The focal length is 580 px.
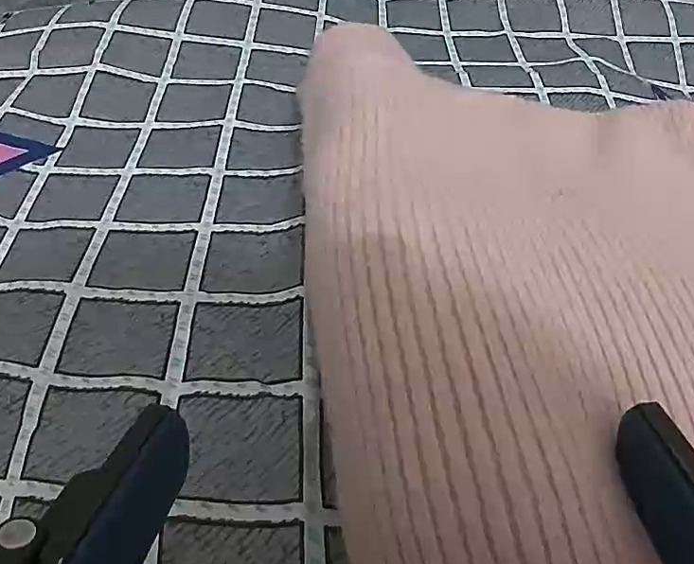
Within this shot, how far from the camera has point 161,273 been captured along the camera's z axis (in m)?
0.203

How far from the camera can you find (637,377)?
118 millimetres

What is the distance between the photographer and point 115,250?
0.691ft

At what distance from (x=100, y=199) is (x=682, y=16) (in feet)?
1.310

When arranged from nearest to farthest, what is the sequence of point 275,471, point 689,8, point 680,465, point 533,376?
point 680,465 < point 533,376 < point 275,471 < point 689,8

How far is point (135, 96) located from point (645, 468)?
291mm

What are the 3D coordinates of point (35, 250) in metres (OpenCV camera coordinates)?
(-0.123, -0.011, 0.207)

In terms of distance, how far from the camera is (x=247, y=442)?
6.02 inches

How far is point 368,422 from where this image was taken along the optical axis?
0.117 meters

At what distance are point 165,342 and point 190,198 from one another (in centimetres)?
7.9

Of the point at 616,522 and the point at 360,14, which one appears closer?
the point at 616,522

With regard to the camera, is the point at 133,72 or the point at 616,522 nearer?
the point at 616,522

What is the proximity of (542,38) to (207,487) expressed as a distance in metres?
0.347

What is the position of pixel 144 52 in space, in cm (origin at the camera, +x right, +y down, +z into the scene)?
(-11.9, -13.0, 30.5)

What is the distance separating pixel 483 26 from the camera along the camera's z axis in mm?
360

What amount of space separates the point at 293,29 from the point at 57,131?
6.16 inches

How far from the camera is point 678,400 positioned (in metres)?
0.114

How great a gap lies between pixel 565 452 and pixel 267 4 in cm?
33.2

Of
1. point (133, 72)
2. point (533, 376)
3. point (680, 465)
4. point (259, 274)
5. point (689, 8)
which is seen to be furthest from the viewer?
point (689, 8)

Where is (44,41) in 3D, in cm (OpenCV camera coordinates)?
(-18.6, -14.1, 29.7)

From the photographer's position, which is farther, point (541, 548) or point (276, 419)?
point (276, 419)

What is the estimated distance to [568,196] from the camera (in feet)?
0.561

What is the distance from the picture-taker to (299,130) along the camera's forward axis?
27.7 cm
